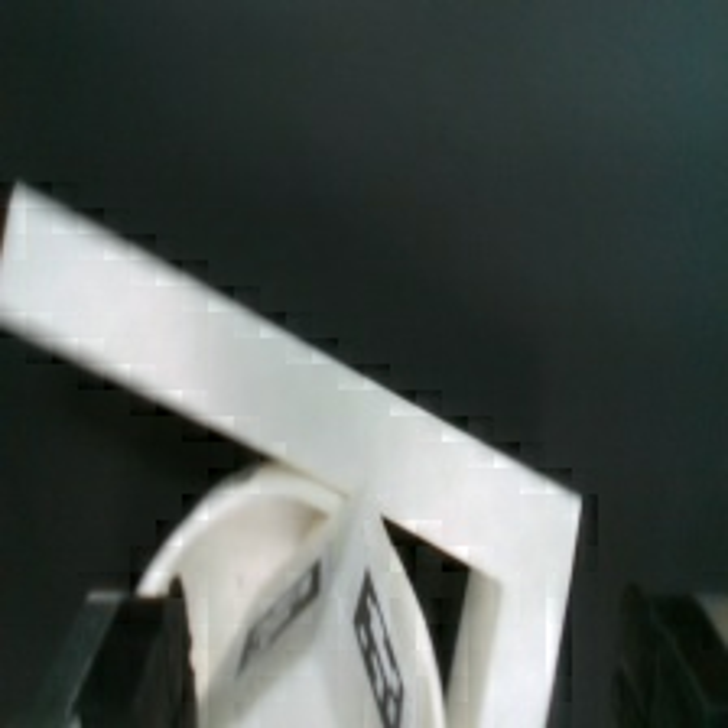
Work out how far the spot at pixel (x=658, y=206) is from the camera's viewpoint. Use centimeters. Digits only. 18.7
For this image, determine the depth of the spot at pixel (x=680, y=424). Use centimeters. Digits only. 18.9
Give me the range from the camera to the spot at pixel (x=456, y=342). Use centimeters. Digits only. 18.1
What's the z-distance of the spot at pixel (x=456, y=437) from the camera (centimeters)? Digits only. 15.1
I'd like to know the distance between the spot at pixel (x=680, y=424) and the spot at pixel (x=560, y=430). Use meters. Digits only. 0.046
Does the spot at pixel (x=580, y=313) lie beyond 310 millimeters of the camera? No
